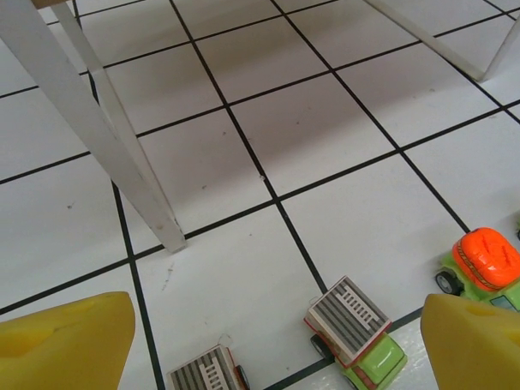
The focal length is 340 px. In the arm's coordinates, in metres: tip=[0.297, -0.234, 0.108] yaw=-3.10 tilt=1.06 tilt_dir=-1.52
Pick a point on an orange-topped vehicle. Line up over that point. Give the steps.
Orange-topped vehicle: at (486, 265)
Spot straight below the gripper: (278, 360)
Error right in the picture ~ 0.102 m
Error up in the picture ~ 0.037 m
Picture right, in the arm's axes = (cos(yaw), sin(yaw)) = (cos(-3.10), sin(-3.10)) = (-0.999, -0.042)
Picture up, in the arm's axes = (-sin(yaw), cos(yaw)) = (0.042, -0.999)
Move = error right * picture right + error up * picture up = 0.102 * (-0.999, -0.042) + 0.037 * (0.042, -0.999) = (-0.100, -0.041) m
Goal = tip + move = (0.297, -0.234) + (-0.100, -0.041) = (0.197, -0.275) m
Distance to move = sqrt((-0.100)**2 + (-0.041)**2) = 0.108 m
Already lined up (within 0.02 m)? 0.108 >= 0.02, so no
